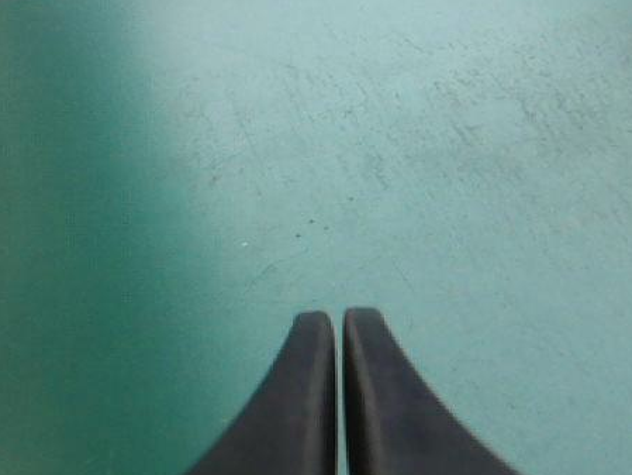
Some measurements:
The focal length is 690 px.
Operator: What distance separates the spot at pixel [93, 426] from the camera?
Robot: approx. 31.8 cm
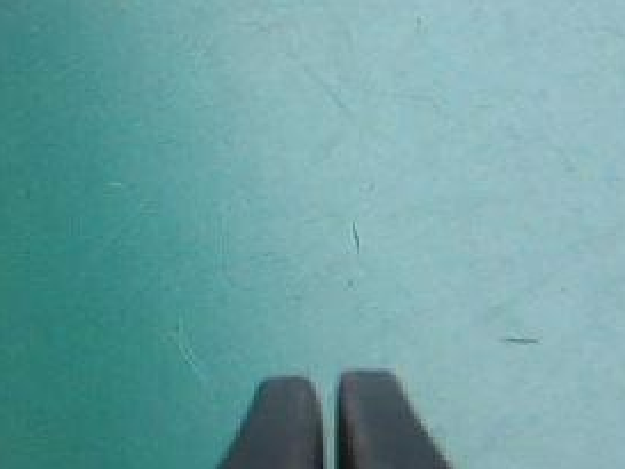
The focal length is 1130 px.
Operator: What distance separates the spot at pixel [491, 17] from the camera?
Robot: approx. 32.2 cm
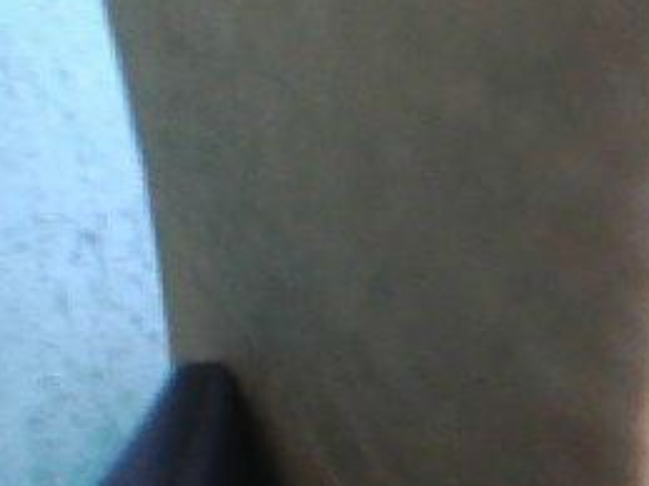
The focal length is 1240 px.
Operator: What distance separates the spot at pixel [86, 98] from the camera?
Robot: approx. 36.4 cm
